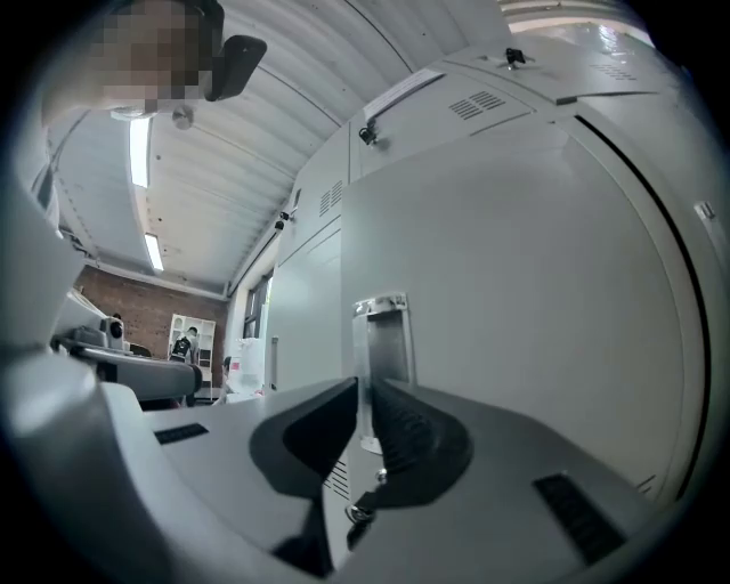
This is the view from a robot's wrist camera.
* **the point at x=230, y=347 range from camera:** 274.3 centimetres.
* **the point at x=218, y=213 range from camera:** 174.0 centimetres.
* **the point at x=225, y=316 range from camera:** 330.0 centimetres.
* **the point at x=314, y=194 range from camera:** 37.5 centimetres.
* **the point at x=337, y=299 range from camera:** 21.9 centimetres.
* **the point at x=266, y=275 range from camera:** 285.3 centimetres.
